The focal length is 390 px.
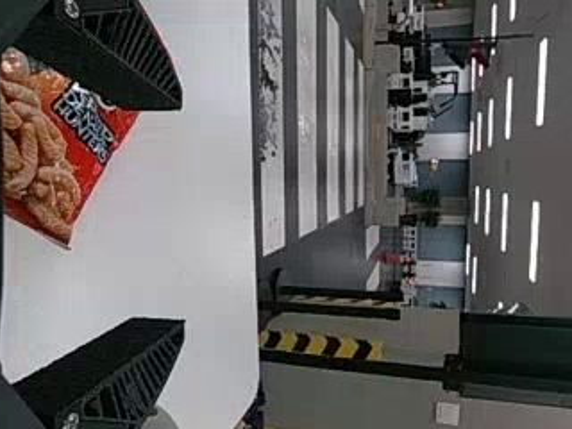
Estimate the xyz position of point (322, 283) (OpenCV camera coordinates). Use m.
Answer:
(0.389, 0.713, 4.013)

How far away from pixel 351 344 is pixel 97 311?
211.5 centimetres

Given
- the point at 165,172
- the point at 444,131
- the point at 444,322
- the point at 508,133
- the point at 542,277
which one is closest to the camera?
the point at 165,172

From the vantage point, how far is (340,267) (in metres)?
4.794

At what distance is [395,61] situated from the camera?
20.525ft

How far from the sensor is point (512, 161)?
726.5 cm

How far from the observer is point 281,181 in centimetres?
284.0

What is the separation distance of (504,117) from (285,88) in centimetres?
727.3

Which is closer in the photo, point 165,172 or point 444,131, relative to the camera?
point 165,172

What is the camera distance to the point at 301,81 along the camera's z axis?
318.9 cm

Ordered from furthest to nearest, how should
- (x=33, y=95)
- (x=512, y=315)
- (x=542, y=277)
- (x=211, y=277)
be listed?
(x=542, y=277)
(x=512, y=315)
(x=211, y=277)
(x=33, y=95)

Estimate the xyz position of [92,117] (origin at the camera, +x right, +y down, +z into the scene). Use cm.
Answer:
(-16.2, -8.2, 34.4)

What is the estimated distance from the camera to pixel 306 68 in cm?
331.7

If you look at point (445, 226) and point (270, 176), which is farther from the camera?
point (445, 226)

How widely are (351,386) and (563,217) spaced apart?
3.804 metres

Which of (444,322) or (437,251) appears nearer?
(444,322)

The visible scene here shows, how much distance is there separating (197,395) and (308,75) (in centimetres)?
319.8

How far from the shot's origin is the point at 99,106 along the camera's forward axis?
35.3cm

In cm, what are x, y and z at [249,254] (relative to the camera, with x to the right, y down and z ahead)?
(-5.8, 6.6, 64.8)

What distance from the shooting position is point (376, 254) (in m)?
7.854

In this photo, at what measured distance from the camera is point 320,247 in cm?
386.7

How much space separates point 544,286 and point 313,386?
439.9 centimetres

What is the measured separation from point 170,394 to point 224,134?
33.8 cm
